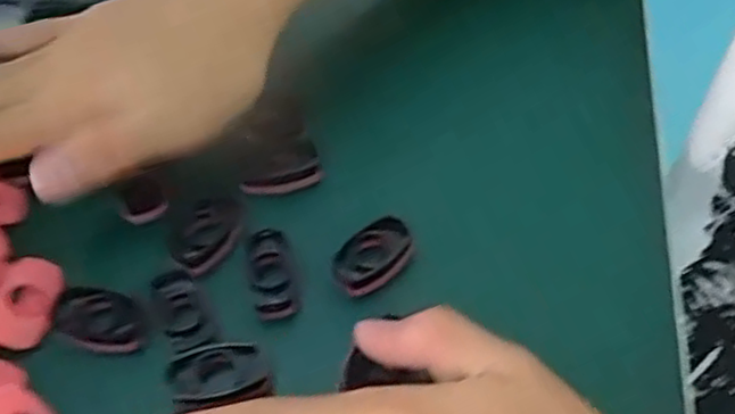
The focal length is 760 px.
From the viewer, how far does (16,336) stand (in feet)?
0.84

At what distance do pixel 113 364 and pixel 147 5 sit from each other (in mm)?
135

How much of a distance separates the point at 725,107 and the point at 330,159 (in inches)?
6.05

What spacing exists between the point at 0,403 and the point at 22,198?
0.09 metres

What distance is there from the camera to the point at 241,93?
0.942 feet

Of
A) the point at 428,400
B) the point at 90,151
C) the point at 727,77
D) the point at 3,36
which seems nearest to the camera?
the point at 428,400

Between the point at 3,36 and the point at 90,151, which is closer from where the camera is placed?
the point at 90,151

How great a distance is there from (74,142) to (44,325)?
63 mm

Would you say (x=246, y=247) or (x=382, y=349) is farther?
(x=246, y=247)

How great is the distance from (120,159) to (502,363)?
0.15 m

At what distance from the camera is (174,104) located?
275 mm

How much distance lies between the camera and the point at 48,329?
10.27 inches

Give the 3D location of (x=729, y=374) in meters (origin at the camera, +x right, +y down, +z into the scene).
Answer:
(0.155, 0.072, 0.326)

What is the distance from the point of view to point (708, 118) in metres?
0.30

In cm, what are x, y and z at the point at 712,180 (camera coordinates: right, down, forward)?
(13.9, -1.1, 30.8)

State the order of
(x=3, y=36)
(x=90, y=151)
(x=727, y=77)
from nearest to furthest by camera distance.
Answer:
(x=90, y=151) → (x=727, y=77) → (x=3, y=36)

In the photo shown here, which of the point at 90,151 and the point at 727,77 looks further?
the point at 727,77

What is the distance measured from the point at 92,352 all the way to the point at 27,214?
0.222 feet

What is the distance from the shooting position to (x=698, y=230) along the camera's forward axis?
31.9 centimetres

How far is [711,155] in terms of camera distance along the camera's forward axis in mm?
302

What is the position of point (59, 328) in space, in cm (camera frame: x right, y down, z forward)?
(-10.5, 4.1, 26.1)

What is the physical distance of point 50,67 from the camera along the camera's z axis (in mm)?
292

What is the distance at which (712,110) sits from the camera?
30.0 cm
